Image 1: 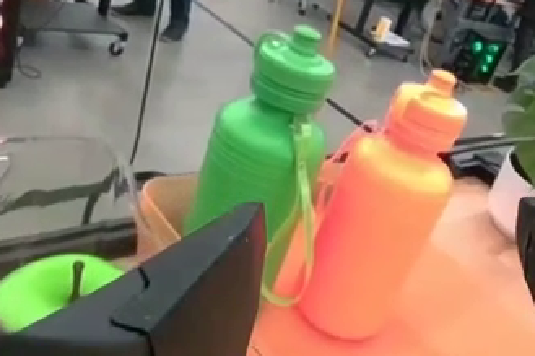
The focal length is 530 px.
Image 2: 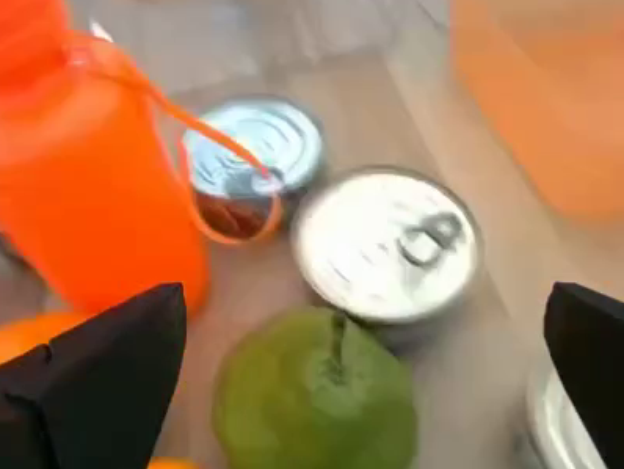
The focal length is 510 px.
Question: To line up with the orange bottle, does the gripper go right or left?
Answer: left

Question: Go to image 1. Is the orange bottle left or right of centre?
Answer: right

